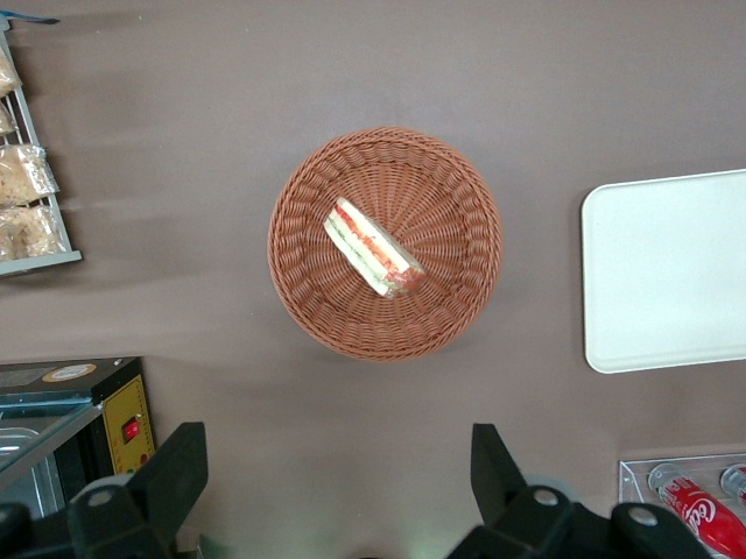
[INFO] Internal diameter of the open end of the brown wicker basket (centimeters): 27.5 cm
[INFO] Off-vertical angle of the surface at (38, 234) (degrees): 87°
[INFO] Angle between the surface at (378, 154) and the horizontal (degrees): 58°
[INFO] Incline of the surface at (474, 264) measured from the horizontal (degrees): 53°
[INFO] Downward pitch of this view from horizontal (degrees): 80°
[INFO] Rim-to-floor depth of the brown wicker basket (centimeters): 4.4 cm
